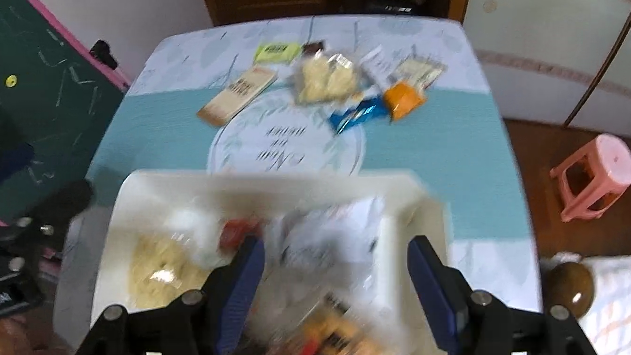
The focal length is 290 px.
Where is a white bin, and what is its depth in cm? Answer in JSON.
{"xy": [264, 178], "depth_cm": 24.5}
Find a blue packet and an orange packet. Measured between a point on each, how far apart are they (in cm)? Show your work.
Blue packet: pixel (358, 116), depth ≈ 35.5 cm
Orange packet: pixel (403, 98), depth ≈ 35.6 cm
Offset in the image plane ≈ 6.4 cm
Depth offset = 35.6 - 35.5 = 0.1 cm
Straight-line distance = √(offset in the image plane² + depth offset²) = √(6.4² + 0.1²) = 6.4 cm
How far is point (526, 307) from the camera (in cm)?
23.0
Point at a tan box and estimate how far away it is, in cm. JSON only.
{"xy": [238, 95], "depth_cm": 39.5}
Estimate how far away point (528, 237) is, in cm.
27.1
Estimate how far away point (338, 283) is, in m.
0.217
